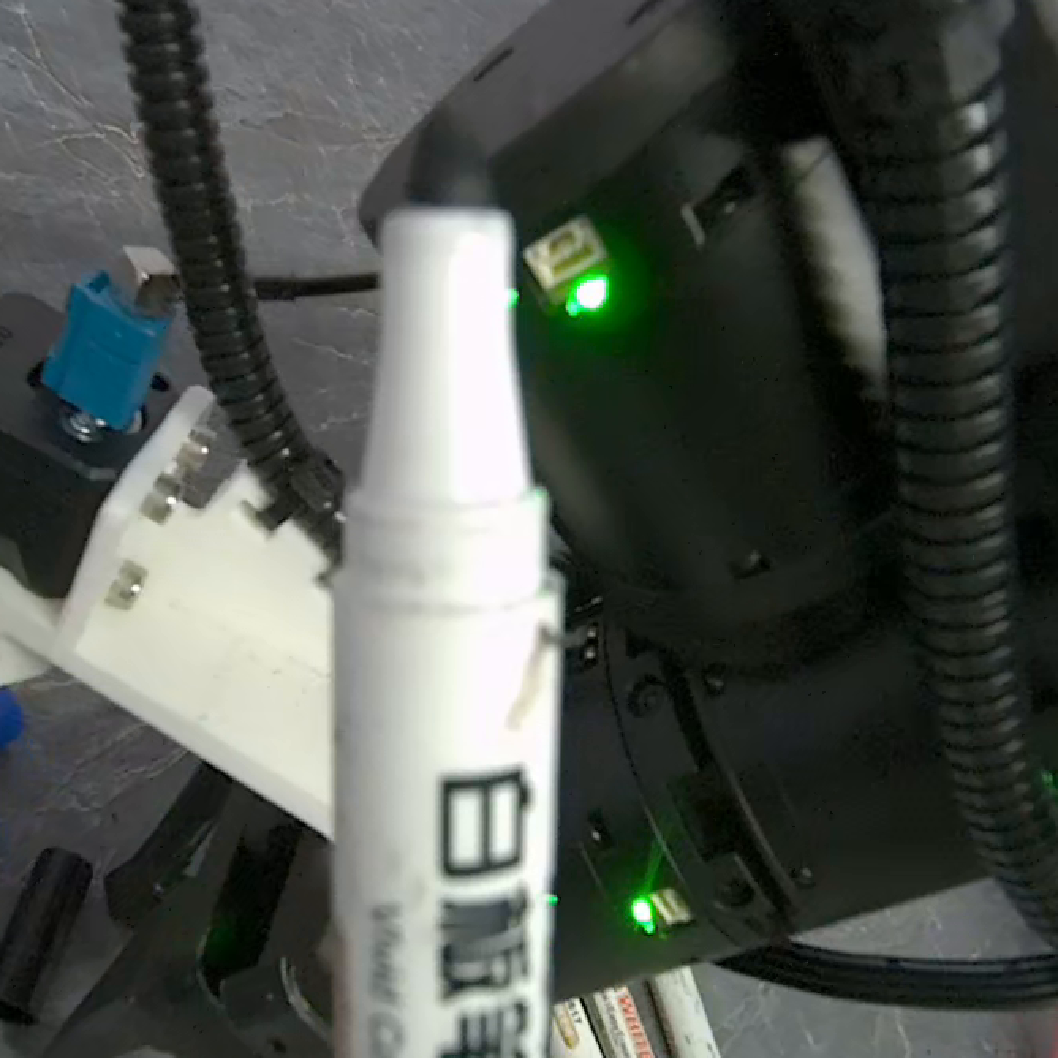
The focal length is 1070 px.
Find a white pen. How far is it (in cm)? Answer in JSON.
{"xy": [442, 581], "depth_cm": 5.4}
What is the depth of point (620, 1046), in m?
0.315
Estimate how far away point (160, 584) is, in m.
0.158
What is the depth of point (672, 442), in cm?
10.8
